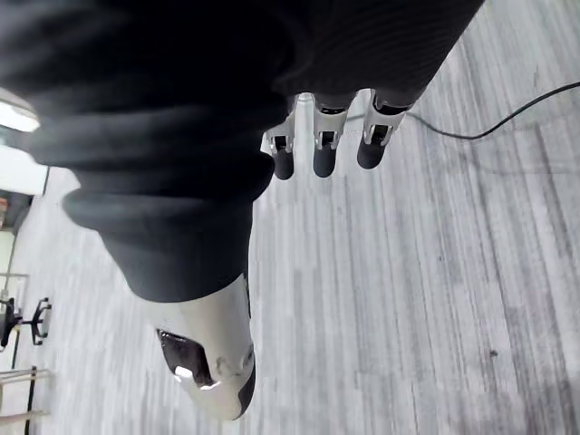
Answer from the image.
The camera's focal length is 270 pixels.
1. Pixel x=347, y=317 nearer to the lens than pixel x=443, y=185?
a: Yes
b: No
b: No
2. Between pixel x=483, y=364 and pixel x=379, y=81, which is at greater depth?
a: pixel x=483, y=364
b: pixel x=379, y=81
a: pixel x=483, y=364
3. how far away is pixel x=421, y=356 from the camera in this shot
a: 114 cm
b: 81 cm
c: 58 cm
c: 58 cm
4. I want to know how far pixel x=379, y=81 is from pixel x=449, y=233.
a: 62 cm
b: 121 cm
c: 464 cm
d: 237 cm
a: 62 cm
5. Depth estimate for pixel x=386, y=174, please.
a: 218 cm
b: 379 cm
c: 72 cm
d: 125 cm
c: 72 cm
